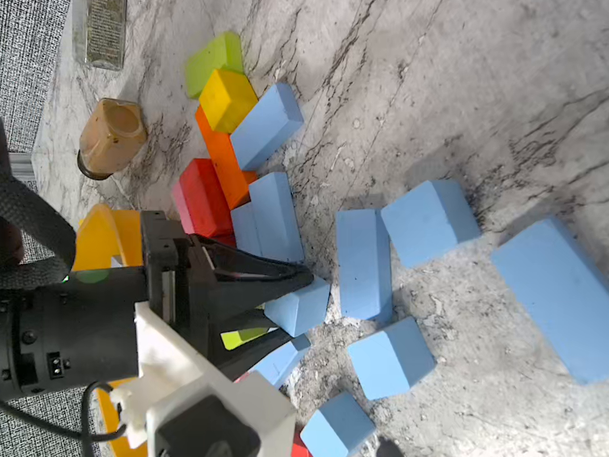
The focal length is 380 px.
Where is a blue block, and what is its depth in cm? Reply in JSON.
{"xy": [603, 344], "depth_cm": 14.6}
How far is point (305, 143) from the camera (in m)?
0.264
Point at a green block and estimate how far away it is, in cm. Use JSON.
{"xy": [221, 55], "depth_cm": 29.6}
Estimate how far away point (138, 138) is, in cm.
42.0
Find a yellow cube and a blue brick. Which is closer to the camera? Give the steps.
Yellow cube: pixel (228, 98), depth ≈ 27.2 cm
Blue brick: pixel (338, 427), depth ≈ 23.8 cm
Comparison: 23.8 < 27.2
Answer: blue brick
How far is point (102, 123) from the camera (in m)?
0.398
